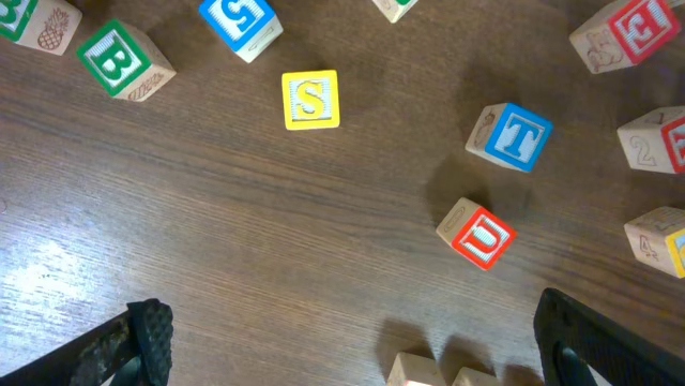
How far is the surface at 78,166 from me, looking through this camera? Measure in cm. Answer in a sentence.
I'd estimate 23 cm.
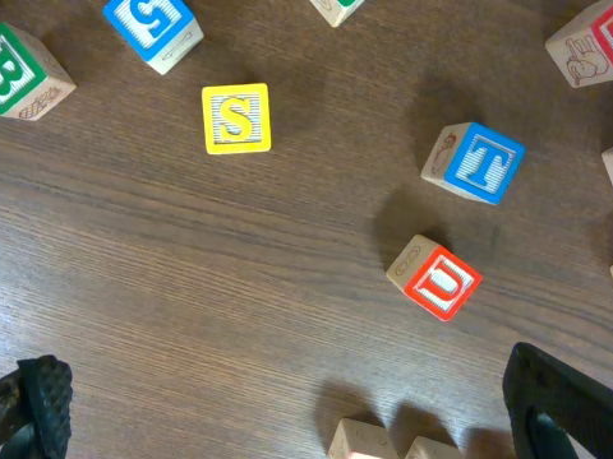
How far is the surface at 10,338 from me, looking through this camera? Measure in cm. Answer in a sentence.
I'd estimate 23 cm.
